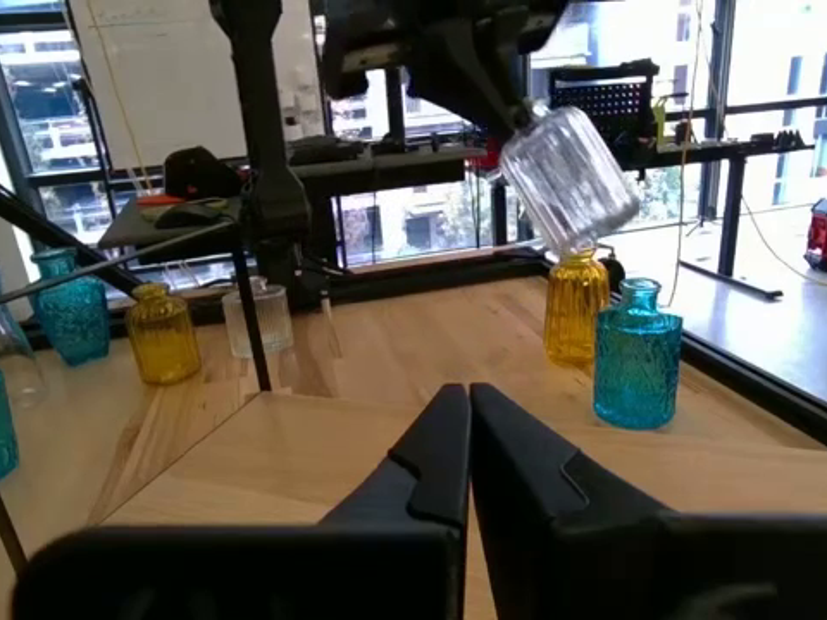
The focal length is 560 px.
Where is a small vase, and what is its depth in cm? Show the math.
Position in the image: (636, 329)
Edge pixels: (596, 350), (680, 356)
Apparent span = sqrt((680 - 596)**2 + (356 - 350)**2) = 84 px
Physical span ~ 6.1 cm
Depth = focal length * physical span / apparent span = 560 * 6.1 / 84 = 40.7 cm
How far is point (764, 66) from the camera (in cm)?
380.0
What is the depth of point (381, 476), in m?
0.068
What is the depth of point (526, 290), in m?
0.763
